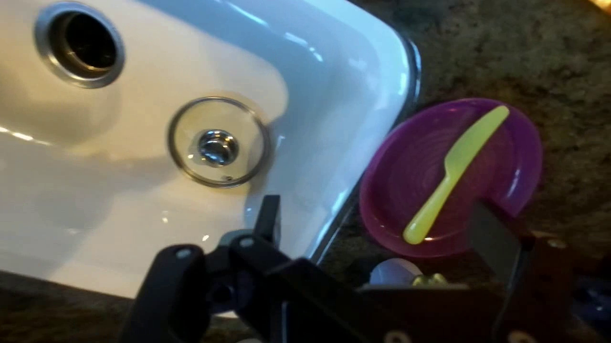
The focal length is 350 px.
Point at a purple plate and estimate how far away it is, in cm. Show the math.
Pixel: (404, 173)
Opposite edges: (369, 232), (529, 120)
Size in the image = √((529 - 369)² + (232 - 120)²) = 195 px
Physical size ≈ 19.4 cm
Depth = focal length × physical size / size in the image = 350 × 19.4 / 195 = 34.8 cm
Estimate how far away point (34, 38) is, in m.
0.47
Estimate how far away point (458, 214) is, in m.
0.41
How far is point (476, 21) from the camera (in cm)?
31.6
